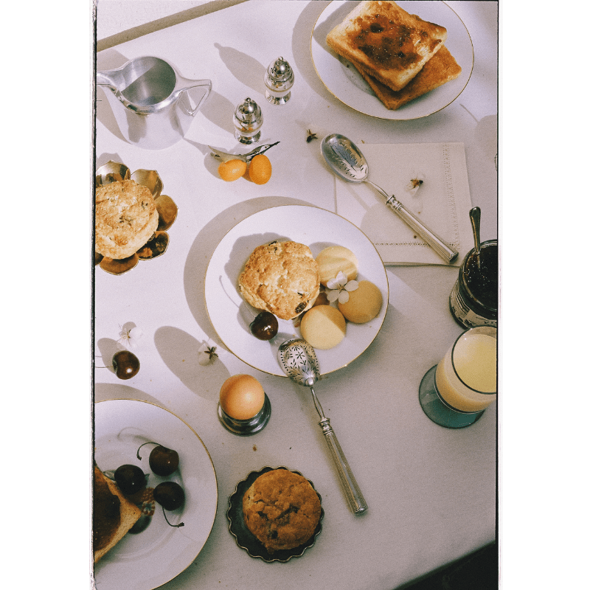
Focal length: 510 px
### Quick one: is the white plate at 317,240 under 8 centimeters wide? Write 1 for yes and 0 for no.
0

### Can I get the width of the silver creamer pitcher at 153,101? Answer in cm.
~10.5 centimeters.

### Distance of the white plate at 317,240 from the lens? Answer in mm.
~522 millimeters.

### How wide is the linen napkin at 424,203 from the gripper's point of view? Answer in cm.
~13.2 centimeters.

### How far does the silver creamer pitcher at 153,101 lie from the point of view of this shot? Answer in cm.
~51.5 centimeters.

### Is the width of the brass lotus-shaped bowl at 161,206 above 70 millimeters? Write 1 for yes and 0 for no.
1

